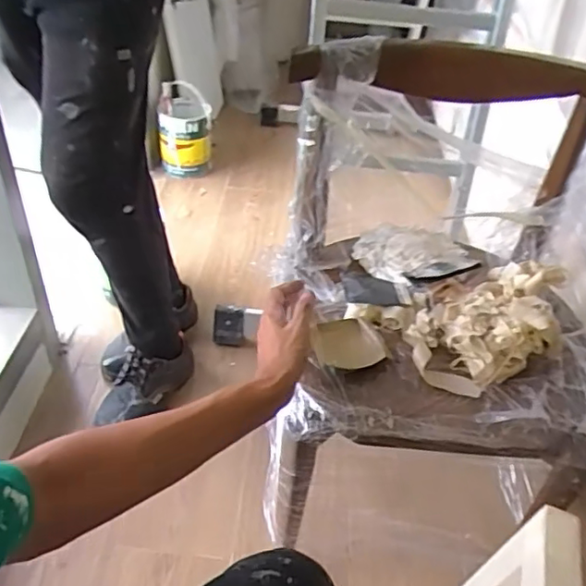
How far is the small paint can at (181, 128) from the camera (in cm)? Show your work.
Edge pixels: (182, 80), (181, 176)
True span ≈ 30.2 cm
Span in pixels = √((182 − 181)² + (176 − 80)²) = 96 px
Focal length ≈ 590 px
Depth = focal length × true span / span in pixels = 590 × 30.2 / 96 = 185.6 cm
